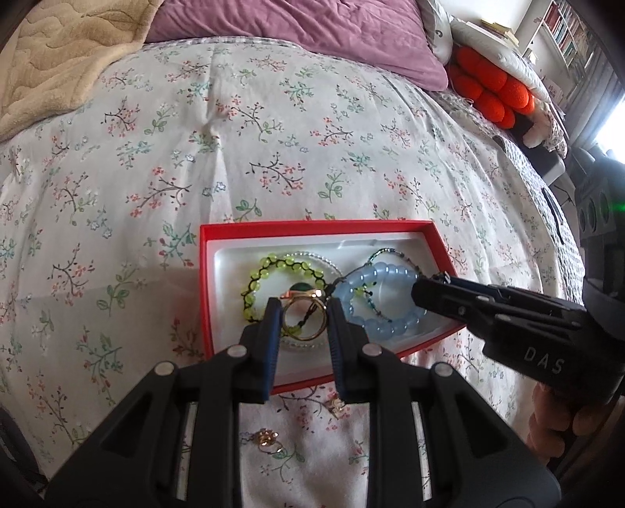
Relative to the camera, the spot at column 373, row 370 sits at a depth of 7.1 cm.
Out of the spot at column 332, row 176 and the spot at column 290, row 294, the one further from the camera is the spot at column 332, row 176.
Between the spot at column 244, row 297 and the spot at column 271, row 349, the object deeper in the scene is the spot at column 244, row 297.
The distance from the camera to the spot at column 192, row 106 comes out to 22.3 cm.
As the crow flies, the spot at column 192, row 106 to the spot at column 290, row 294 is 24.1 cm.
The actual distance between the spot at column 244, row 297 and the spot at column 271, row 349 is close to 5.2 cm.
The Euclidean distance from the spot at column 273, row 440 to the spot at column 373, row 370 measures 11.4 cm.
